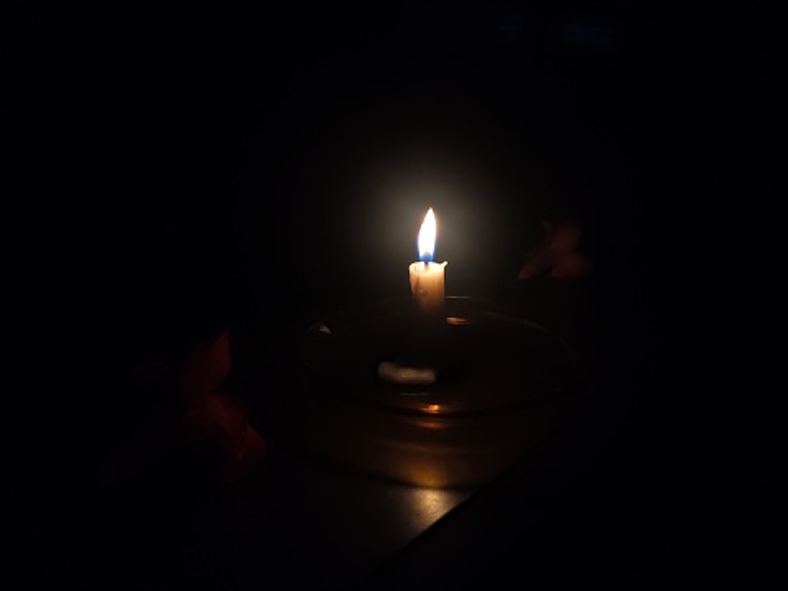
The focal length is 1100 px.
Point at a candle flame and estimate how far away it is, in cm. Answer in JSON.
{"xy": [426, 237], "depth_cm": 58.7}
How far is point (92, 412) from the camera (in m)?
0.580
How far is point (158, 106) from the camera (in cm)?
66.6
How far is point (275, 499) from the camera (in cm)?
52.0
